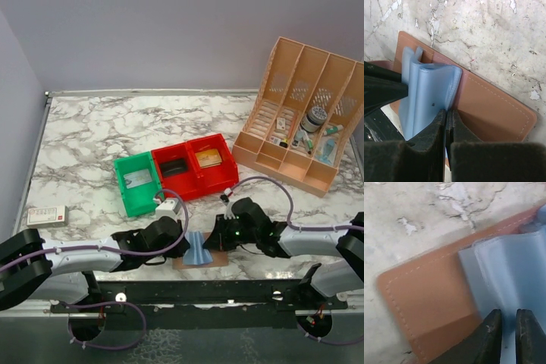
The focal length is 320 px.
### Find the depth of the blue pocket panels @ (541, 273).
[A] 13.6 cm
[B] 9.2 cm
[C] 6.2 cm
A

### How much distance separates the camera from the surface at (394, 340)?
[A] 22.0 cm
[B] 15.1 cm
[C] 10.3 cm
B

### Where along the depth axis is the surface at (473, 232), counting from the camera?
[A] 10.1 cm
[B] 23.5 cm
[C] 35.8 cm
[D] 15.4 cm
D

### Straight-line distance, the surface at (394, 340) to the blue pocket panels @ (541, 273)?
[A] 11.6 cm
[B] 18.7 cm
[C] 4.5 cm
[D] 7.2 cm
D

